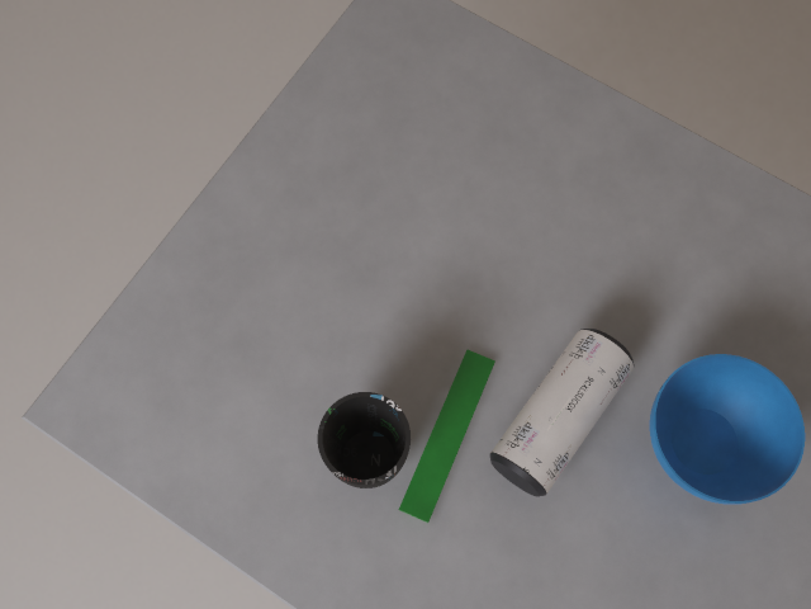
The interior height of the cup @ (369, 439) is 0.083 meters.
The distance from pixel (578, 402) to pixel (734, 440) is 0.145 meters.
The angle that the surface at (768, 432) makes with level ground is 58 deg.
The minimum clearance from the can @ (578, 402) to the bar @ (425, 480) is 0.028 meters.
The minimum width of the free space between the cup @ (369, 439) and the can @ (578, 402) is 0.066 meters.
